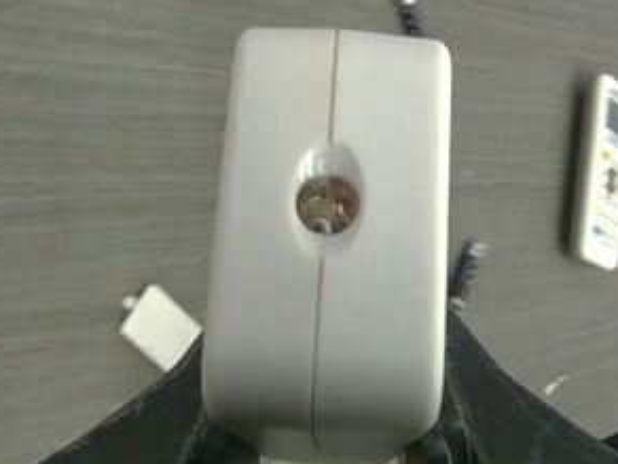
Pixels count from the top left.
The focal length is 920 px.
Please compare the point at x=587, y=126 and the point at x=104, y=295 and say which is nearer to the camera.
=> the point at x=104, y=295
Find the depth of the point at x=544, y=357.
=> 23.5 inches
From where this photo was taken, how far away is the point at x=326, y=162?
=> 3.0 inches
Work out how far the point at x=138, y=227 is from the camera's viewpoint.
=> 14.8 inches
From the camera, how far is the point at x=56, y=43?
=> 13.8 inches
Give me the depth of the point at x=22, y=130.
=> 13.4 inches
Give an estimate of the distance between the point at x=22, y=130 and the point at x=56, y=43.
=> 1.4 inches
